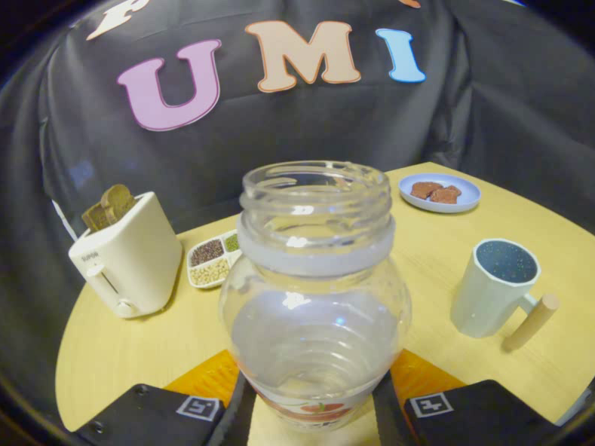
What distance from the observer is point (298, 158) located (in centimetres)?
71.7

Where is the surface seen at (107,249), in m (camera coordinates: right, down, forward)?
(-0.251, 0.032, 0.251)

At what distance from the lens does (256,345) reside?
7.2 centimetres

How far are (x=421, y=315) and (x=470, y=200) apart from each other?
369 mm

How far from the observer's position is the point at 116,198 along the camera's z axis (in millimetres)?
333

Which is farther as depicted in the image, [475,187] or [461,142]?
[461,142]

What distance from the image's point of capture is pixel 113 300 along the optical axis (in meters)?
0.28

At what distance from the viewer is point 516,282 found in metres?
0.18

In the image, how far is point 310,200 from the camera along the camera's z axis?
2.41 inches

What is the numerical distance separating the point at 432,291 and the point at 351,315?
0.27 m

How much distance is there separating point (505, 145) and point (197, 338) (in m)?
1.26

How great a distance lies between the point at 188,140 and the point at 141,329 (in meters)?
0.55

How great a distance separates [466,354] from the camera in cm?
18.1

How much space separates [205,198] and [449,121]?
3.171ft

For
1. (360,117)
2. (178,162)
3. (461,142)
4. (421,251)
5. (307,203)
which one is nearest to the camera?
(307,203)

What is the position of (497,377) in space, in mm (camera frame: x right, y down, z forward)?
(203, 178, 137)

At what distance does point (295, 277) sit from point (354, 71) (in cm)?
81.7

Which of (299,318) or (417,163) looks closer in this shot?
(299,318)

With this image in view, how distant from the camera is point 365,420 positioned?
0.464ft

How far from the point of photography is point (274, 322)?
0.07 metres

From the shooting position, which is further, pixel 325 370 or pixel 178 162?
pixel 178 162

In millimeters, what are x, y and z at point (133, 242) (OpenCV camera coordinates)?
(-230, 25, 291)

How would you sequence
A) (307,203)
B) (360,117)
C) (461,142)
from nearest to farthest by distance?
(307,203) → (360,117) → (461,142)
